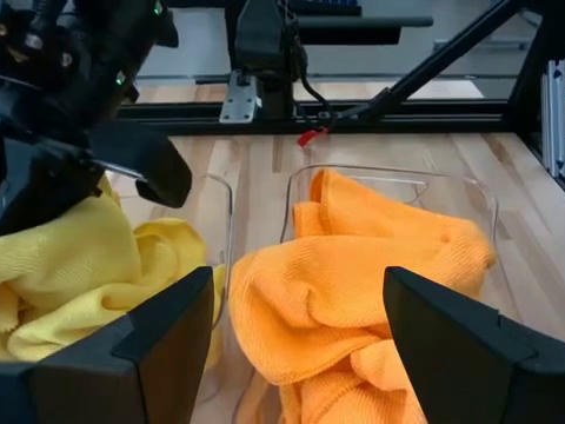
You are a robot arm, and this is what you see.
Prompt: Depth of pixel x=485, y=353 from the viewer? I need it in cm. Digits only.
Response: 7

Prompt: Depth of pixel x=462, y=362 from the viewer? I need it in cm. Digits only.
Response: 7

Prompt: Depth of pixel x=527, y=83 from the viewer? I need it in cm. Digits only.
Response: 54

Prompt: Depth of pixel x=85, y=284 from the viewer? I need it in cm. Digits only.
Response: 23

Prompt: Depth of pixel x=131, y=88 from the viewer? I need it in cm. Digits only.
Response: 26

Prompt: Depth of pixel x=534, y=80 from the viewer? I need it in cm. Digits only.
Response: 53

